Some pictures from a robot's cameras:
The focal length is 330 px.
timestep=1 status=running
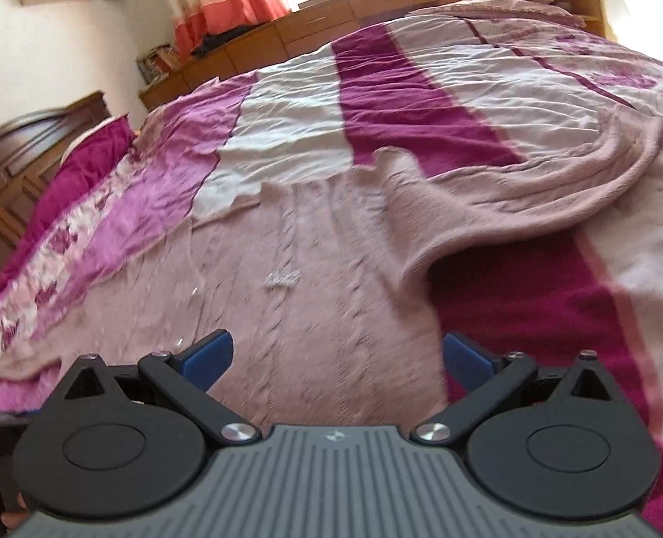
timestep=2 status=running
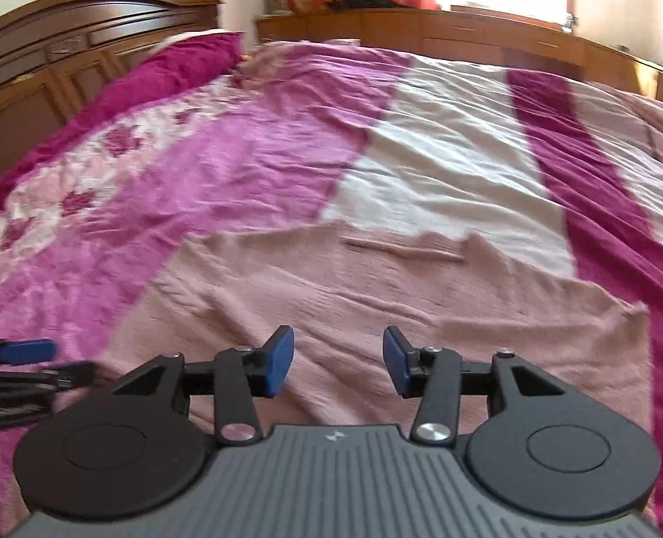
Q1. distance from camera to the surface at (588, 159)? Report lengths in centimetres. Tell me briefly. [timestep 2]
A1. Roughly 42.2 cm from the viewpoint.

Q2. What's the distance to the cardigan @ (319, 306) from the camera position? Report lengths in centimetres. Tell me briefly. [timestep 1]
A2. About 23.9 cm from the camera.

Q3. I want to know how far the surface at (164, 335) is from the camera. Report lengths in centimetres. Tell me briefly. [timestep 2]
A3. 23.2 cm from the camera.

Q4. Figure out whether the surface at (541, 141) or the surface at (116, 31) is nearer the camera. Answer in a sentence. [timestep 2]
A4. That's the surface at (541, 141).

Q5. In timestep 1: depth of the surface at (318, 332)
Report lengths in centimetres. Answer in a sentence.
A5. The surface at (318, 332) sits about 22.2 cm away.

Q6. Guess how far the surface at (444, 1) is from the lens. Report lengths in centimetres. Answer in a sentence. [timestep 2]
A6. That's 168.0 cm.

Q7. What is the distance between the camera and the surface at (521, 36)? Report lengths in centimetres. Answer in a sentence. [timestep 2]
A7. That's 140.7 cm.

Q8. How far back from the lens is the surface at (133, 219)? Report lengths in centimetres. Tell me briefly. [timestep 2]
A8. Approximately 39.9 cm.

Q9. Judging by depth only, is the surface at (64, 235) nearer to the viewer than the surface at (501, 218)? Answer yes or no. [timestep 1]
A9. No

